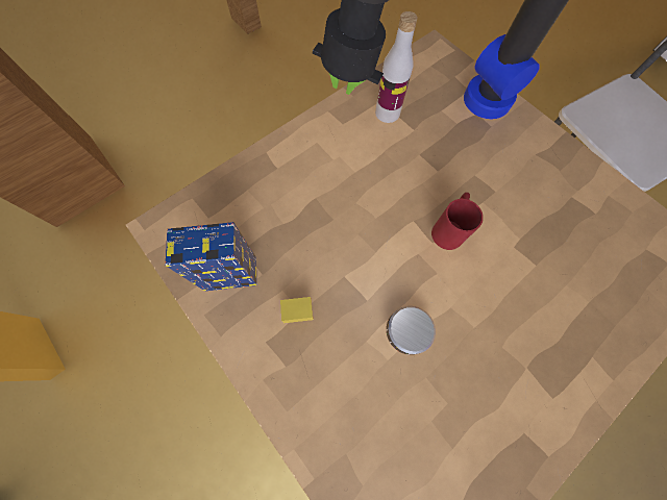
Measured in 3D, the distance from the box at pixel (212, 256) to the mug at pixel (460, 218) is 48 cm.
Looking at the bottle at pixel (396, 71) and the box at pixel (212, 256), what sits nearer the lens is the box.
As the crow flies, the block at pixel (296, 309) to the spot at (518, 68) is 66 cm.
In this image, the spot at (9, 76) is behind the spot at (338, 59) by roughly 69 cm.
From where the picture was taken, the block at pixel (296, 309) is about 61 cm away.
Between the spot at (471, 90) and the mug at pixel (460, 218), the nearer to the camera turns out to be the mug at pixel (460, 218).
